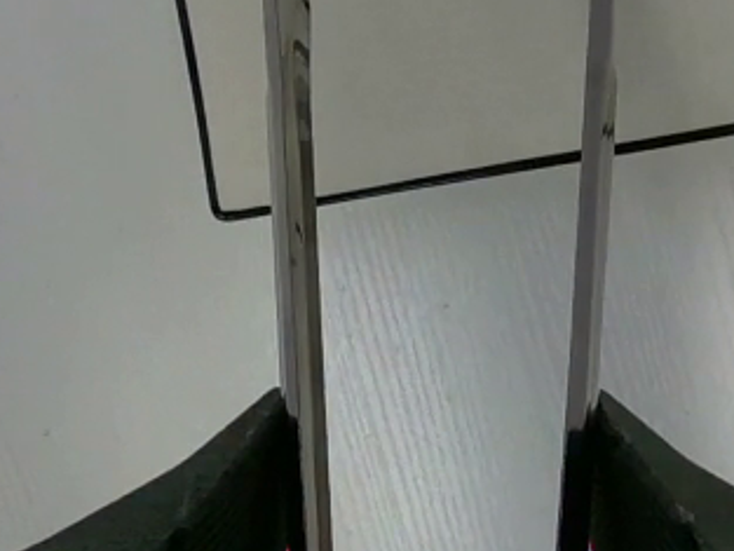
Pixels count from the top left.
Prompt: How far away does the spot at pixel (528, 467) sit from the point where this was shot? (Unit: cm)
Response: 27 centimetres.

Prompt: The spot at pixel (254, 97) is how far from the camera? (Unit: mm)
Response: 275 millimetres.

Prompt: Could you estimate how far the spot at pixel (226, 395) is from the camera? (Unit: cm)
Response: 30 centimetres.

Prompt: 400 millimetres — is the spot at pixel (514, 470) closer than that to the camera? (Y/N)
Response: Y.

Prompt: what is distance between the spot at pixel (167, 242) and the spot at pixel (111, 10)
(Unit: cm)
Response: 7 centimetres.

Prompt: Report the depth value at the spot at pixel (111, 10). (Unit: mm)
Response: 290 millimetres.

